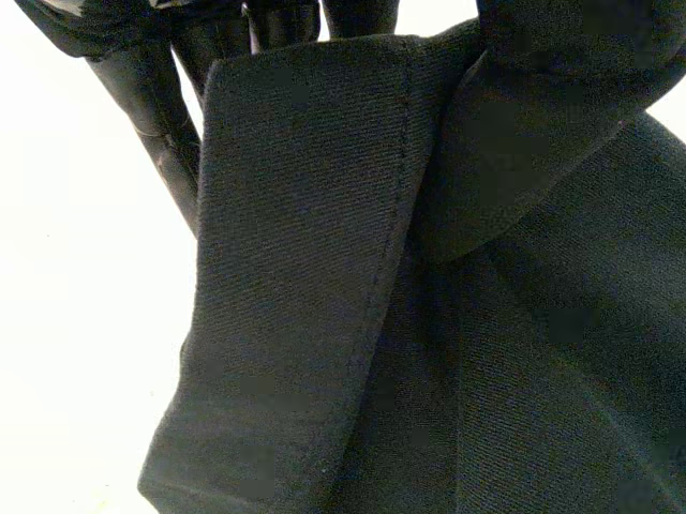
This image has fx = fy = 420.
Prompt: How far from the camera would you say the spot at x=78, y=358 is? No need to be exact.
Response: ~60 cm

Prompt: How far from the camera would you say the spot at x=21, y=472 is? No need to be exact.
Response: ~53 cm

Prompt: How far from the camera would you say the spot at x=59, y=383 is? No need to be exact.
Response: ~58 cm

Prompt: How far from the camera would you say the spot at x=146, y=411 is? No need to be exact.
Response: ~59 cm

